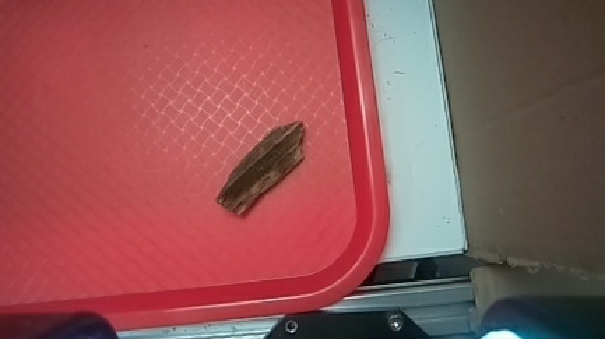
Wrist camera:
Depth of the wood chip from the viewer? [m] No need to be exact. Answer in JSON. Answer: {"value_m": 0.29}
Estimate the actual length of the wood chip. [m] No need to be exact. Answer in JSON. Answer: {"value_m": 0.07}
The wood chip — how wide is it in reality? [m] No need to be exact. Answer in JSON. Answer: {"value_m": 0.03}
